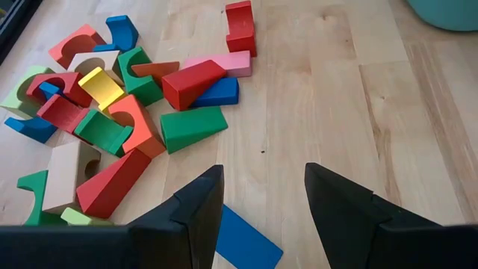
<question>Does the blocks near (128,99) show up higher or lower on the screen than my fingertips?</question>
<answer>The blocks near (128,99) is higher in the 2D image.</answer>
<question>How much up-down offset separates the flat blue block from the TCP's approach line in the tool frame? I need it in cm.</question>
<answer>Moving 7.8 centimetres down aligns it.</answer>
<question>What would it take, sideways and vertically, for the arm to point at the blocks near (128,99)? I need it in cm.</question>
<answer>Move the gripper 12.2 centimetres left and 0.9 centimetres up.</answer>
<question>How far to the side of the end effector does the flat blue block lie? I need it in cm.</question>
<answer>Just about 0.7 centimetres left.</answer>
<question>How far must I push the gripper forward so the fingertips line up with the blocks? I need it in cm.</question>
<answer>It's 14.0 centimetres.</answer>
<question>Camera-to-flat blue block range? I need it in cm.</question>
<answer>Looks like 17.9 centimetres.</answer>
